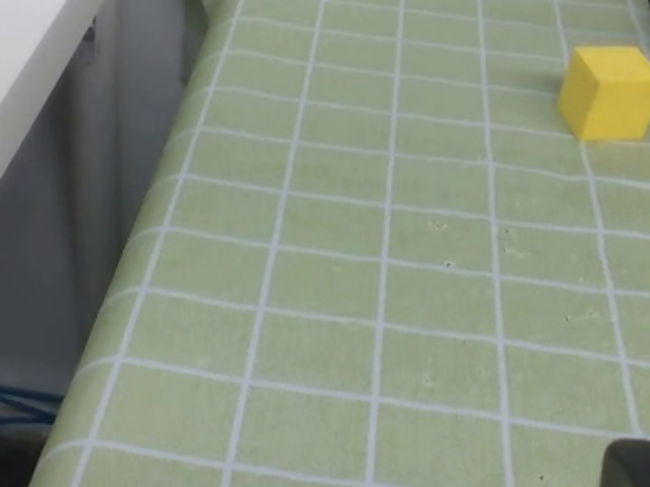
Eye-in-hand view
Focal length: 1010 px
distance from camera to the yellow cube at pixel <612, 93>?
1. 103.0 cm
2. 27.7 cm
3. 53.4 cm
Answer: 3
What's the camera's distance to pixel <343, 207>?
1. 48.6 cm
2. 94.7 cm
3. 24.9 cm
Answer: 1
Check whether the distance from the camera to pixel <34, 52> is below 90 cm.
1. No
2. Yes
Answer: 2
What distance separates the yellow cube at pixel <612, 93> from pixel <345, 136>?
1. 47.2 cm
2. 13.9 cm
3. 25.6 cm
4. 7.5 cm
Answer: 2
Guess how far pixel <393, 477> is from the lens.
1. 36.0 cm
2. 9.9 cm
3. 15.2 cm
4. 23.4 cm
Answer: 1
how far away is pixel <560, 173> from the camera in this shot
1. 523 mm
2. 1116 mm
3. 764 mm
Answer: 1
